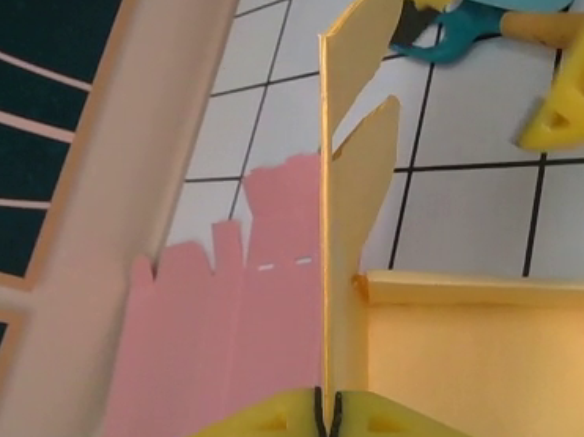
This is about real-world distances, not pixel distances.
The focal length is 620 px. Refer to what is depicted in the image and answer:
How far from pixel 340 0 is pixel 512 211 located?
0.959 ft

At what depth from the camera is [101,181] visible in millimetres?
648

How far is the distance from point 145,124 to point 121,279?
0.166m

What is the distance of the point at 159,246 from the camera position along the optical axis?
682 millimetres

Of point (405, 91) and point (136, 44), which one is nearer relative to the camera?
point (405, 91)

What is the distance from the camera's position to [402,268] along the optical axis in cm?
42.3

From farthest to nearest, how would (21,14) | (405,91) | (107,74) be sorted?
1. (107,74)
2. (21,14)
3. (405,91)

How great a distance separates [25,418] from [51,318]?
95 mm

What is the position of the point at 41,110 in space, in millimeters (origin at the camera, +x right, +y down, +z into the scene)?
(-241, -105, 608)

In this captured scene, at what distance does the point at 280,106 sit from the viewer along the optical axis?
0.586 meters

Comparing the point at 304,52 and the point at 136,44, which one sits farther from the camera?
the point at 136,44

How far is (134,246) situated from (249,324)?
0.212m

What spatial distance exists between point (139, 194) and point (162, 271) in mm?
98

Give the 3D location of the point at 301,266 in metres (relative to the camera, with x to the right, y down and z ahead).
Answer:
(0.008, 0.037, 0.491)

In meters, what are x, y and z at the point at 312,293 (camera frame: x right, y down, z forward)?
(0.016, 0.056, 0.474)

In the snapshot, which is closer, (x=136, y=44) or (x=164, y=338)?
(x=164, y=338)

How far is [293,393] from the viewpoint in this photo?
0.090m

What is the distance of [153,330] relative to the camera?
2.018 ft

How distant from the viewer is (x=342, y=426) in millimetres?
79

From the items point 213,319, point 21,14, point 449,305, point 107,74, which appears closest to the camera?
point 449,305

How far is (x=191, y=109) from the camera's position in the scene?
712 mm

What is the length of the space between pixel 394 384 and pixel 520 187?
18.2cm

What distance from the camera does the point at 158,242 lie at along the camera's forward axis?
0.681 meters
